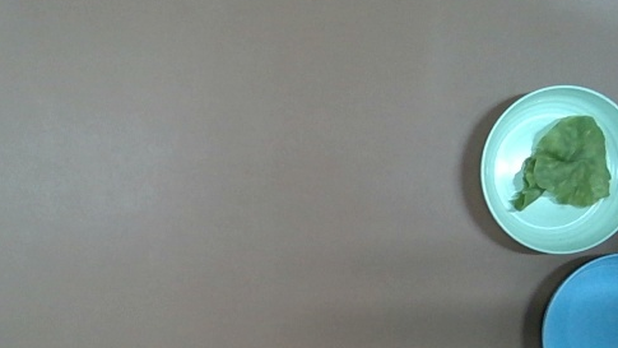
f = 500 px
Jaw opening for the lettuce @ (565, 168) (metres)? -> 0.09 m
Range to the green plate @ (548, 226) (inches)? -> 24 in
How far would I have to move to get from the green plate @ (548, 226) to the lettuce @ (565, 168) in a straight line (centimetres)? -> 7 cm
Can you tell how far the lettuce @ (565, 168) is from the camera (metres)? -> 0.59 m
